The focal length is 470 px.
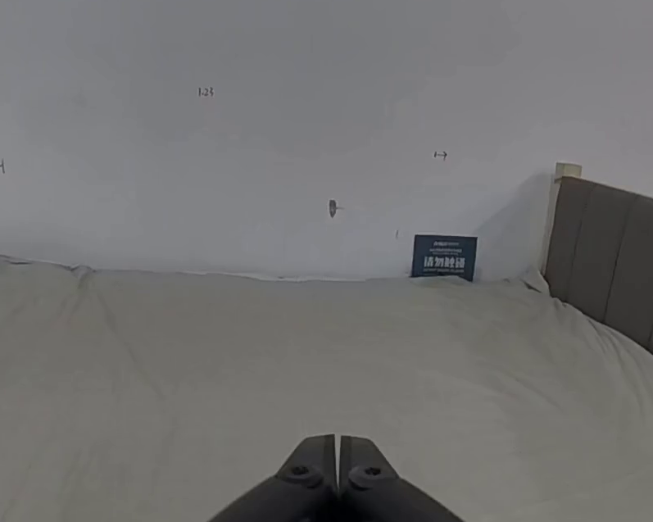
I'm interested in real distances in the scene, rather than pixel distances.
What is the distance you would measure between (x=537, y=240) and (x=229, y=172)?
87.7 cm

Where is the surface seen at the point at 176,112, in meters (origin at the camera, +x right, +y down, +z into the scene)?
(-0.389, -0.378, 1.120)

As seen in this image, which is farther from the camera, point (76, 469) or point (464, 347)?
point (464, 347)

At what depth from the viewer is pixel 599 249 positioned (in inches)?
35.33

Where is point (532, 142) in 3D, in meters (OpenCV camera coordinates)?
(0.567, -0.324, 1.169)

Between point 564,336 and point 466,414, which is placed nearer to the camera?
point 466,414

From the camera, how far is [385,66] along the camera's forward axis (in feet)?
3.628

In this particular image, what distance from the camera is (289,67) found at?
1.100 meters

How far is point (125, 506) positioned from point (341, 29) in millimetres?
1094

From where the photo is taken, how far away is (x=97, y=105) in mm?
1104

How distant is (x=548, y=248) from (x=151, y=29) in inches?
46.89

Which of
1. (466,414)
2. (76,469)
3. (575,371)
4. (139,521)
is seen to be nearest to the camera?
(139,521)

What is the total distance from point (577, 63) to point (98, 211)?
1.397m

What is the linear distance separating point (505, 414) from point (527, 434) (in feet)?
0.173

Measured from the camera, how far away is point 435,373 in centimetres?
72.7

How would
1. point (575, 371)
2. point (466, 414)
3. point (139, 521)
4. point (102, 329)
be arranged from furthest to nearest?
point (102, 329) → point (575, 371) → point (466, 414) → point (139, 521)

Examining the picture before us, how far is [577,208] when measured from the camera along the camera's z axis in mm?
1004

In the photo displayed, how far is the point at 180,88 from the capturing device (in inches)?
43.46

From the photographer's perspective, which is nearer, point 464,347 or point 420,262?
point 464,347

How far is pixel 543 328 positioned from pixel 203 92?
975 millimetres

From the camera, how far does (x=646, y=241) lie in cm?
73.4

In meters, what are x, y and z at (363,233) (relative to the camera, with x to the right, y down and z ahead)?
(0.097, -0.071, 1.226)

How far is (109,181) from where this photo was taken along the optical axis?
45.74 inches
